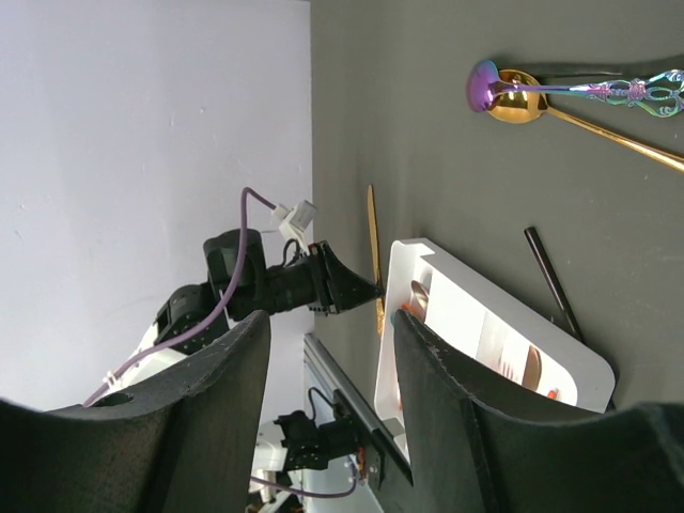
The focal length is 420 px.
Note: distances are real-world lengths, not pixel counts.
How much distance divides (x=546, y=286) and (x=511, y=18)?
223 millimetres

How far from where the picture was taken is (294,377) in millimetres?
1052

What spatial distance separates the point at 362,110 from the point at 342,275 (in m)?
0.241

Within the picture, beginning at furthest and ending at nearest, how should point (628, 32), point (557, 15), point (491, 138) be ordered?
point (491, 138) → point (557, 15) → point (628, 32)

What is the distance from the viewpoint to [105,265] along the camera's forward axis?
798mm

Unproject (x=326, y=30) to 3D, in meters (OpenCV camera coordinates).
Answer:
(-0.026, -0.381, 0.690)

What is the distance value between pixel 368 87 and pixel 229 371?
56.0 cm

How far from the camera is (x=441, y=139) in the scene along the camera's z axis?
1.456 feet

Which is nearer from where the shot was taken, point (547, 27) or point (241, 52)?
point (547, 27)

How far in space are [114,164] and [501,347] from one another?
714 millimetres

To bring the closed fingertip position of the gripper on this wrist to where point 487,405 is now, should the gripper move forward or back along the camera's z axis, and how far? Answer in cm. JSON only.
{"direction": "back", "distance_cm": 8.0}

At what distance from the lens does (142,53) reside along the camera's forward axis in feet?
2.349

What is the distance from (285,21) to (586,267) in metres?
0.725

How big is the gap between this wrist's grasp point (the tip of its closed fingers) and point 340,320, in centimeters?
64.6

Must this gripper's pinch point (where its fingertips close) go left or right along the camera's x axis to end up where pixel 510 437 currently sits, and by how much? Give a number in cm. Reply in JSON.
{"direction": "right", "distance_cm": 2.4}

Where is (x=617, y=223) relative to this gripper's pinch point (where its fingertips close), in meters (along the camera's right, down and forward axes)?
(0.190, -0.045, 0.131)

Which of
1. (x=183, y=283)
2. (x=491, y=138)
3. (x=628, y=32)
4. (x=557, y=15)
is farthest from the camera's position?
(x=183, y=283)

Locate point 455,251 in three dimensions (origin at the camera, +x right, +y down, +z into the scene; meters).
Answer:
(0.121, -0.009, 0.444)

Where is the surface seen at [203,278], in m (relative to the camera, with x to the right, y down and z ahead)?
(-0.290, 0.038, 0.878)

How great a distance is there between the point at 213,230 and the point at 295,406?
0.513 meters

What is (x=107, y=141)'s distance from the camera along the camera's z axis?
29.00 inches

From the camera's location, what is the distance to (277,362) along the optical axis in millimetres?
1019

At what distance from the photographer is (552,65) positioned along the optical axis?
1.023 feet

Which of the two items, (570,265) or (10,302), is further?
(10,302)

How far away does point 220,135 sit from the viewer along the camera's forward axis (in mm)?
806

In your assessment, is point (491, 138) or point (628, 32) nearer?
point (628, 32)

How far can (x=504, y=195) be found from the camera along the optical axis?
0.371m
